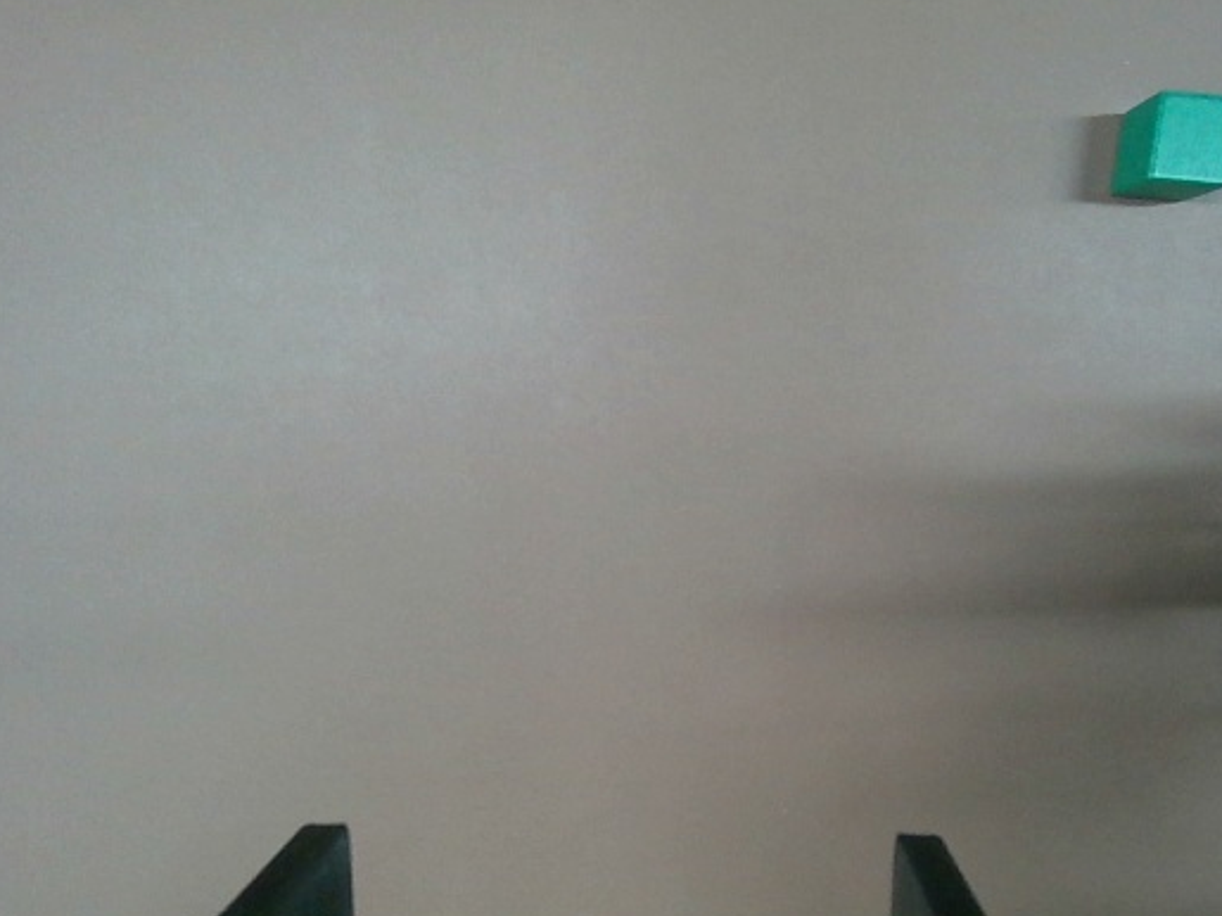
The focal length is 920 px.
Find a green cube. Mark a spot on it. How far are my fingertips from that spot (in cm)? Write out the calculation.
Where the fingertips would meet: at (623, 889), depth: about 16.4 cm
Green cube: at (1178, 143), depth: about 53.4 cm
Forward = object depth - fingertip depth = 53.4 - 16.4 = 37.0 cm
Right of the fingertips: about 30.1 cm
Down from the fingertips: about -29.5 cm
Total distance = sqrt(forward^2 + right^2 + down^2) = sqrt(37.0^2 + 30.1^2 + (-29.5)^2) = 56.1 cm
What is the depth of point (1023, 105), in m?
0.573
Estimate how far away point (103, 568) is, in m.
0.635
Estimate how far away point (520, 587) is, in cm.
63.4
